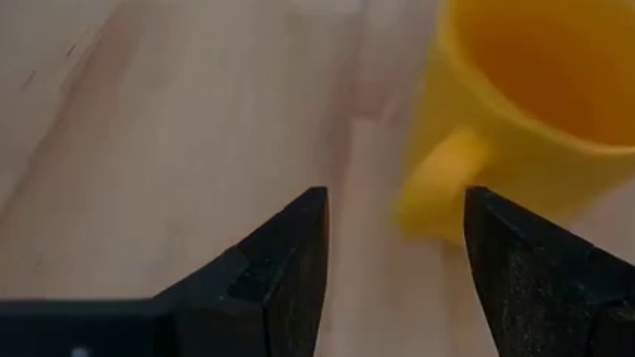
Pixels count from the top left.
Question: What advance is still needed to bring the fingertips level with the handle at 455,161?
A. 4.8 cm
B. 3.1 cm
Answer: B. 3.1 cm

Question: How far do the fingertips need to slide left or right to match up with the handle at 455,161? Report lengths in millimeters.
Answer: right by 18 mm

